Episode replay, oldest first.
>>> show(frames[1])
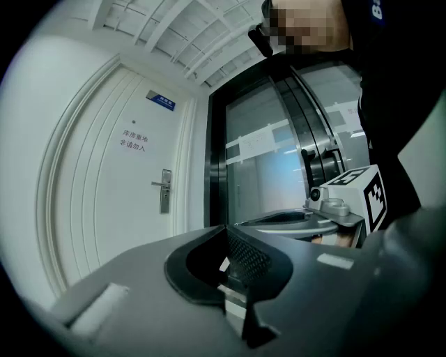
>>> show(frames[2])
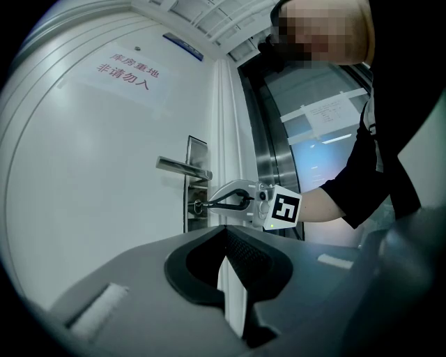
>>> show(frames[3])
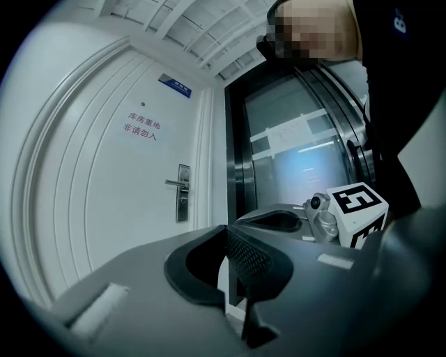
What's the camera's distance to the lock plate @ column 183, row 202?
about 54.7 cm
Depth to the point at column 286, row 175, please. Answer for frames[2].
about 55.6 cm
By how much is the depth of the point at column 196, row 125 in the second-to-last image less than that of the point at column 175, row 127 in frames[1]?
53.9 cm
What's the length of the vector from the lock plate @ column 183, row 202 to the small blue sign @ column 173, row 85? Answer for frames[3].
about 87.1 cm
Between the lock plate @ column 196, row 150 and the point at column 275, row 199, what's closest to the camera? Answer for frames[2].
the point at column 275, row 199
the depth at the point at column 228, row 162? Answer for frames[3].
about 86.4 cm
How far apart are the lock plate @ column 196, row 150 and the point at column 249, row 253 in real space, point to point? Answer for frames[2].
about 29.2 cm
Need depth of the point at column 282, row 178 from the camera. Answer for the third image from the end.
about 68.1 cm
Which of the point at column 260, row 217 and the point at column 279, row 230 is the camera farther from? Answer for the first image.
the point at column 260, row 217
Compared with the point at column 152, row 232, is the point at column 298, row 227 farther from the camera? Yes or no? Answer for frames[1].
no
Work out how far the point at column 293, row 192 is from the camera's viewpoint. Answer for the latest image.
about 61.3 cm
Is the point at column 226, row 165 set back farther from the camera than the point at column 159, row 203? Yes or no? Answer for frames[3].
yes
